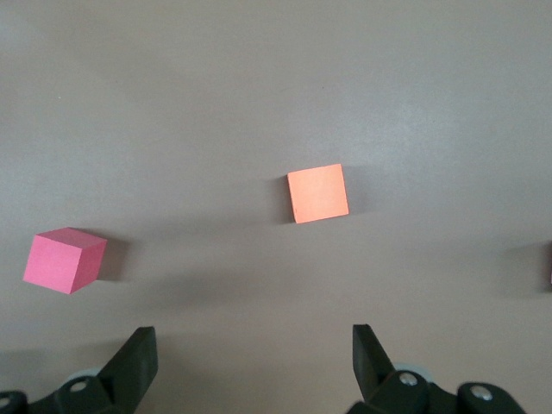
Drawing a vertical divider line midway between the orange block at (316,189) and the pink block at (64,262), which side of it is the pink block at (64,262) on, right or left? Left
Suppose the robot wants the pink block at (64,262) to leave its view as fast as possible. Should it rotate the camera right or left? Right
